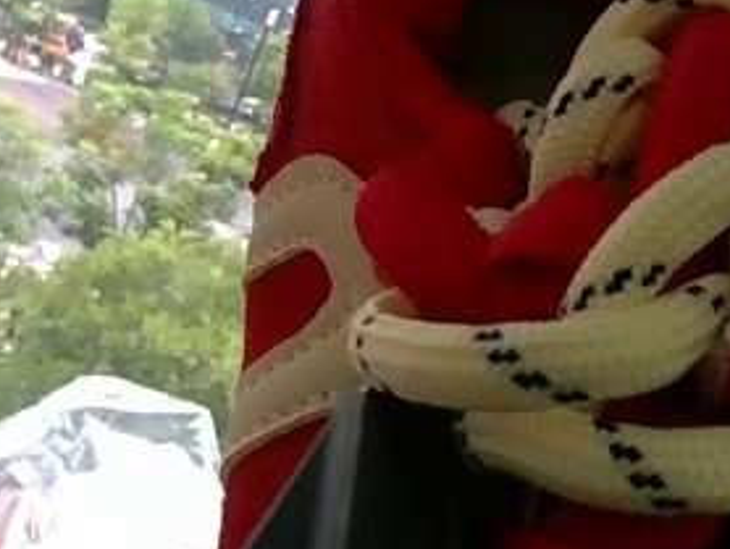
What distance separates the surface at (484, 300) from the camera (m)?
0.073 metres
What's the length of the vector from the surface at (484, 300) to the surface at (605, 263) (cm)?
1.2 centimetres
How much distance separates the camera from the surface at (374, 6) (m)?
0.107 metres
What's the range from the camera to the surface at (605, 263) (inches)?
2.5 inches
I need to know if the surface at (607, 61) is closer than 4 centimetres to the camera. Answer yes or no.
no
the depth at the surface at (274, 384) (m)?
0.101 metres
